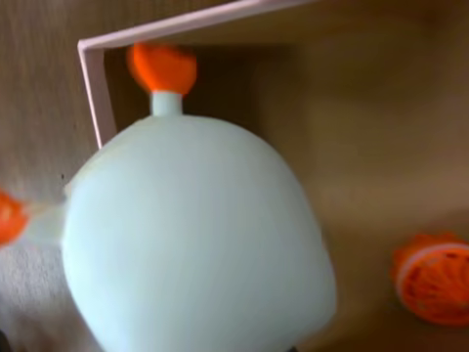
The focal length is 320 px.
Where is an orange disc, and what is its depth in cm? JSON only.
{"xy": [449, 285], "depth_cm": 18.0}
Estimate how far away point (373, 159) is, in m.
0.197
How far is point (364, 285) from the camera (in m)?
0.216
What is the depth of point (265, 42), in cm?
19.5
